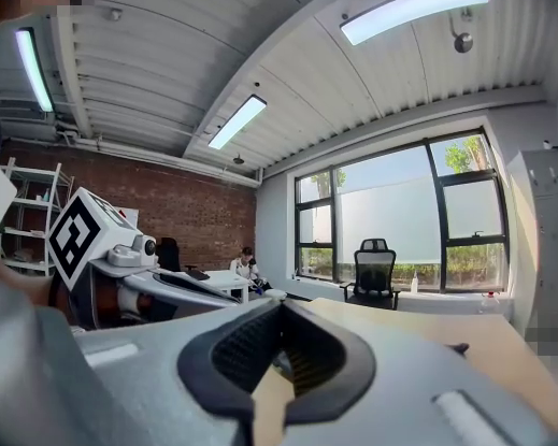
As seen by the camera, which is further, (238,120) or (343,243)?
(343,243)

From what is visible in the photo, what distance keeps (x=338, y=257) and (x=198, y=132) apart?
303.1 cm

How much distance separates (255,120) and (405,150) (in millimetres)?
2375

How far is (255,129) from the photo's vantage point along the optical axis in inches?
93.35

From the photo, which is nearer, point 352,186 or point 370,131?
point 370,131

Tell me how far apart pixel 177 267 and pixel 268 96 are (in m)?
3.056

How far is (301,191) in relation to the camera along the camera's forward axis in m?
3.526

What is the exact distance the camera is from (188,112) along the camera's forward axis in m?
1.879

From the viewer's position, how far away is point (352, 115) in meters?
1.953

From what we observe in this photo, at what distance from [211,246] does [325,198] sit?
2544 mm

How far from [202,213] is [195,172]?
88.9 centimetres

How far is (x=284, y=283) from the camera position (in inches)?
125.96

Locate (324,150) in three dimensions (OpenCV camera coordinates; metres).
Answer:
(0.788, -1.264, 2.627)

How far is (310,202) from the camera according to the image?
3256mm

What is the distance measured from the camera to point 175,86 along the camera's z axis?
4.609ft

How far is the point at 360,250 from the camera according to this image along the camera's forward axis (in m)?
1.938

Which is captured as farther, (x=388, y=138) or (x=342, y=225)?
(x=342, y=225)

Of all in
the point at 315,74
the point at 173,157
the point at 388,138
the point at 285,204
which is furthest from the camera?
the point at 285,204

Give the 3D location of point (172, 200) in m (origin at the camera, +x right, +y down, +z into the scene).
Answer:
(-2.064, -0.432, 2.807)

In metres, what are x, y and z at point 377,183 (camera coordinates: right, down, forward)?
(1.610, -0.648, 2.340)

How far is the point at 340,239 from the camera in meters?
2.755

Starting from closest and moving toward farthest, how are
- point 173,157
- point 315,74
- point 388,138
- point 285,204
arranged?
point 315,74 < point 388,138 < point 173,157 < point 285,204

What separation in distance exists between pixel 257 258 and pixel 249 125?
2915mm
